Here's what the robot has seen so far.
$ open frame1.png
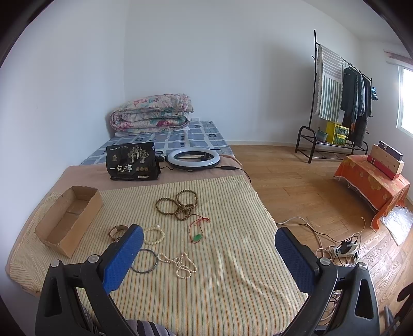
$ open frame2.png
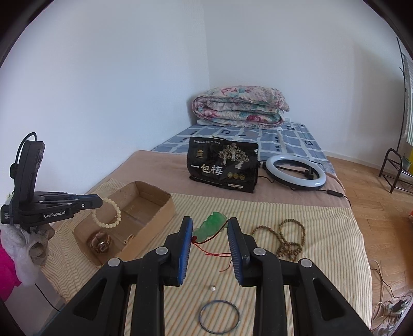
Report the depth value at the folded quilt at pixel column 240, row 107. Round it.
approx. 1.1 metres

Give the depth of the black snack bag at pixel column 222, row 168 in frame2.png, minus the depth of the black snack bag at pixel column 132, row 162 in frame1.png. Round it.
-0.1 metres

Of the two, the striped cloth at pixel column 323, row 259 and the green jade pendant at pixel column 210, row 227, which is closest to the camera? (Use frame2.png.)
the green jade pendant

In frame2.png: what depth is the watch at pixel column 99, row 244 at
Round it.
approx. 0.3 metres

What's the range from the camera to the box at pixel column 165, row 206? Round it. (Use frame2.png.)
approx. 0.4 metres

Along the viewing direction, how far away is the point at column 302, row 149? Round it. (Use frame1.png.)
approx. 1.9 metres

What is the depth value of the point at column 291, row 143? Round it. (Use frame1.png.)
approx. 2.0 metres

